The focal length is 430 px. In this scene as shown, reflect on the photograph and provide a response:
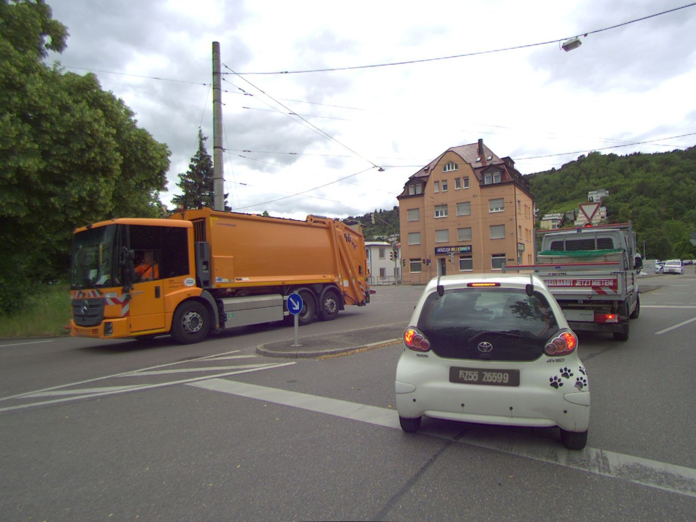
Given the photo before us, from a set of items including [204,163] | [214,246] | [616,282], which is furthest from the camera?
[204,163]

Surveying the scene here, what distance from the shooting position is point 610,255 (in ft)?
30.4

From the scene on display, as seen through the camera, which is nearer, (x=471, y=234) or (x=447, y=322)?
(x=447, y=322)

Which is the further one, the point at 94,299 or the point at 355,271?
the point at 355,271

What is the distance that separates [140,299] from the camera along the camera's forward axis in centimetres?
931

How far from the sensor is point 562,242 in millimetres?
10487

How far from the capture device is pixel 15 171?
45.3 feet

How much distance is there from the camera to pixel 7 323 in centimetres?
1384

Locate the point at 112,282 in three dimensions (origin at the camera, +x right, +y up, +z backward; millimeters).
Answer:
(-5230, -458, -9530)

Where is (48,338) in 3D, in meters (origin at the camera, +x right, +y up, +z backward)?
(-8.32, -2.08, -11.93)

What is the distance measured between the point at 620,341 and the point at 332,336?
5.58 meters

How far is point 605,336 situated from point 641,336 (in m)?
0.91

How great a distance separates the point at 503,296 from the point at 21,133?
50.4ft

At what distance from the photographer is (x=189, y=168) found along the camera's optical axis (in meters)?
30.9

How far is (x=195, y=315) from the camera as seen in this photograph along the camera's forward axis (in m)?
10.2

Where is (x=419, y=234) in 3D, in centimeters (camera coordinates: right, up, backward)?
(978, 346, -5846)

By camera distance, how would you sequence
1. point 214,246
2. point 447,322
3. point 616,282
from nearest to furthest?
1. point 447,322
2. point 616,282
3. point 214,246

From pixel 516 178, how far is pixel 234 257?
54.6 meters

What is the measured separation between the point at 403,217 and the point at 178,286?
169ft

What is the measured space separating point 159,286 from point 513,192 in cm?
5119

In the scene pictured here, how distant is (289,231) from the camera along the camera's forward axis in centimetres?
1305

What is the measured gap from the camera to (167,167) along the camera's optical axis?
18.6 meters

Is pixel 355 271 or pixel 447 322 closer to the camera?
pixel 447 322
